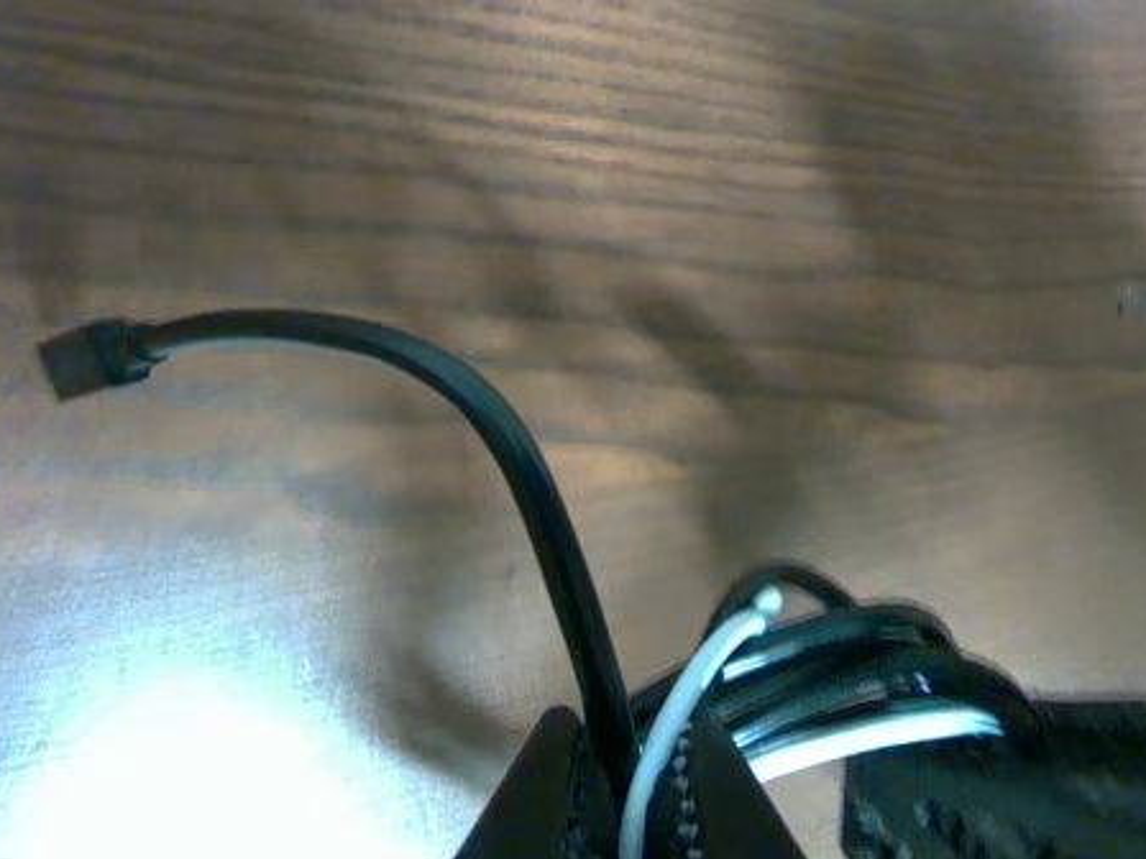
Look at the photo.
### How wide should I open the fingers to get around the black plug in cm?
approximately 1.1 cm

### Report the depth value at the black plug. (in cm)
approximately 15.3 cm

